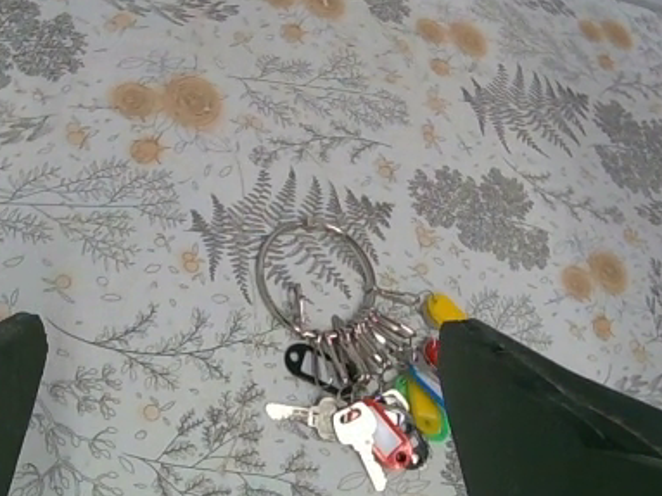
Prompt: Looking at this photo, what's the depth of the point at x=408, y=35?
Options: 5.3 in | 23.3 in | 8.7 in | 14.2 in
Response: 23.3 in

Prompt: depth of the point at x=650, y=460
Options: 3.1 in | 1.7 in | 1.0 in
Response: 3.1 in

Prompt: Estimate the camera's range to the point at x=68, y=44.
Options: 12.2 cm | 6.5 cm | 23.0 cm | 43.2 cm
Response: 43.2 cm

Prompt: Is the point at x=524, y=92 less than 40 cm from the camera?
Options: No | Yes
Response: No

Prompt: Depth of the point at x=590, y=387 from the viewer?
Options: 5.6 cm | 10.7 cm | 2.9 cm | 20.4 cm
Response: 10.7 cm

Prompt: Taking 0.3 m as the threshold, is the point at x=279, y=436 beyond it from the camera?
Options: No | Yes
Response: Yes

